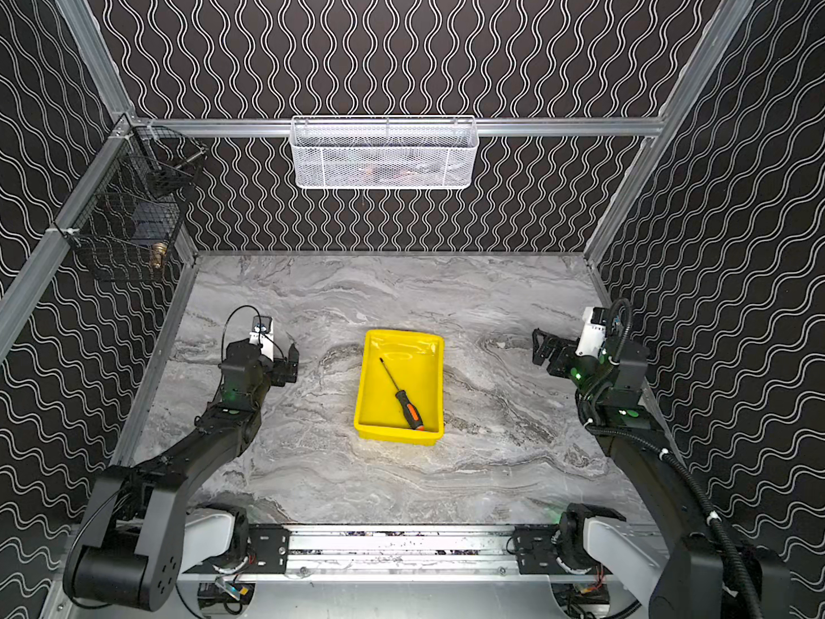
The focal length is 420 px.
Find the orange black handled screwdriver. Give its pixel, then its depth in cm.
(412, 413), 89.3 cm
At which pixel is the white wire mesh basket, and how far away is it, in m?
(400, 153), 0.615 m
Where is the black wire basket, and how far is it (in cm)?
(127, 227), 95.4 cm
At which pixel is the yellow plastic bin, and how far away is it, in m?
(415, 362), 1.007 m
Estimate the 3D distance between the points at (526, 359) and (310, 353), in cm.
52.3
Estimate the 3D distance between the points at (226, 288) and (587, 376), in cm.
89.3
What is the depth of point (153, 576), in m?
0.41
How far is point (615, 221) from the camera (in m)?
1.14
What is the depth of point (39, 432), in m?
0.70
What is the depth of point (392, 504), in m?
0.81
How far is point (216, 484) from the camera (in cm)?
83.6
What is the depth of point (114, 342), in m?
0.92
